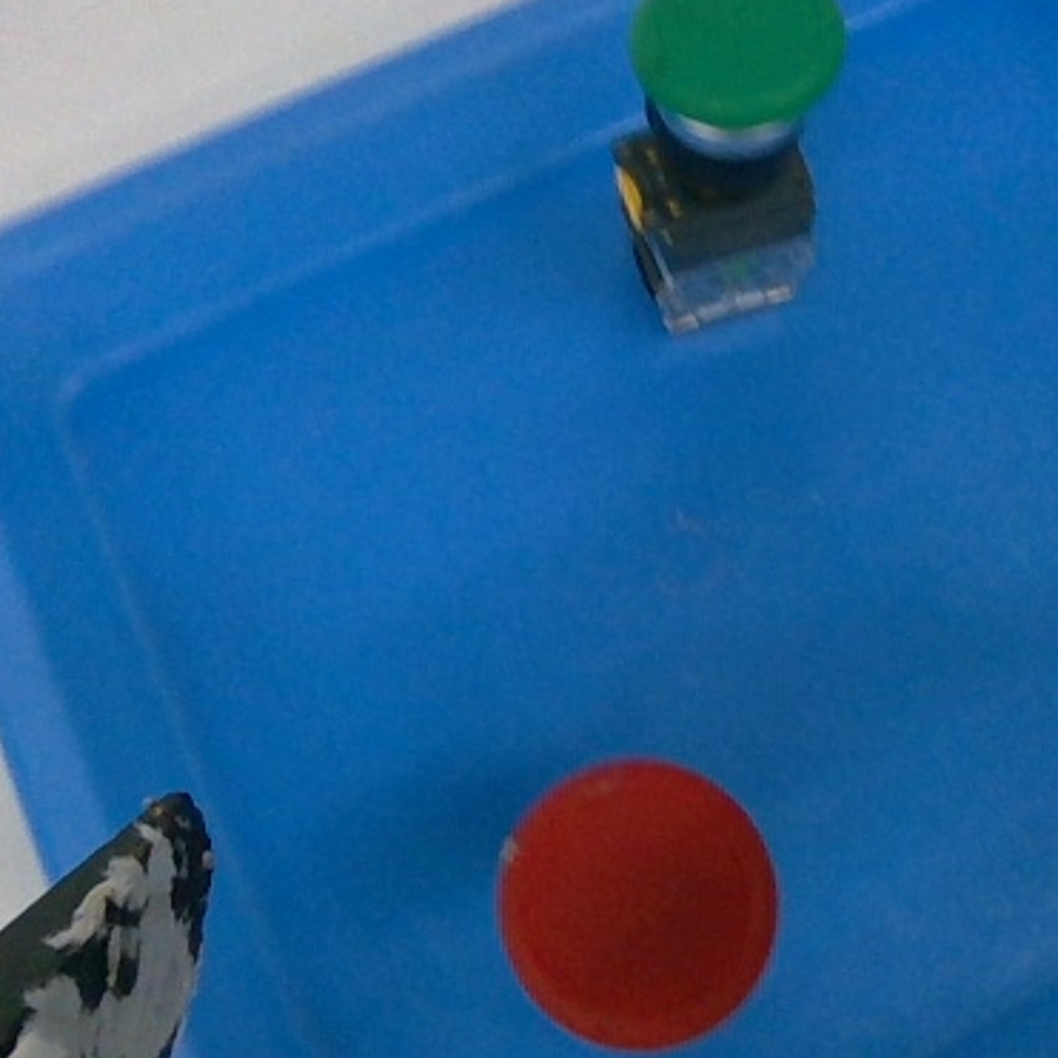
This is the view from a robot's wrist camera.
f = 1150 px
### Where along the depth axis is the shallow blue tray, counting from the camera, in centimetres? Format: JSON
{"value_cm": 26.0}

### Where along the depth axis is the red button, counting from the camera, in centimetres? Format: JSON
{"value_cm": 15.9}

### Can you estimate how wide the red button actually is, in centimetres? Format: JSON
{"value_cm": 3.8}

